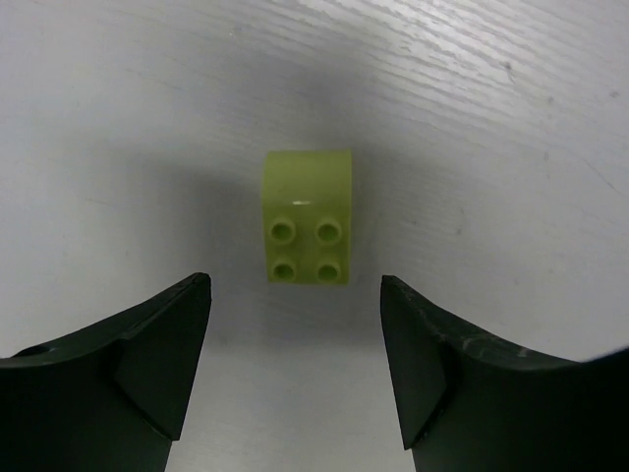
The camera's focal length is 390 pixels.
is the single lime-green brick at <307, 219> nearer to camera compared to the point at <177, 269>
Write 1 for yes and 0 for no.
1

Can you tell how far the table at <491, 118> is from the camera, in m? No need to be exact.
I'd say 0.13 m.

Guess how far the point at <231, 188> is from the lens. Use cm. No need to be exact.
15 cm, roughly.

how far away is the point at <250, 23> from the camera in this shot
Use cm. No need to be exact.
13 cm or so.

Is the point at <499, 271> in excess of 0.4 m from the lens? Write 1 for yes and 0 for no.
0

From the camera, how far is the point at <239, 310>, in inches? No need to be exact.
Depth: 7 in.

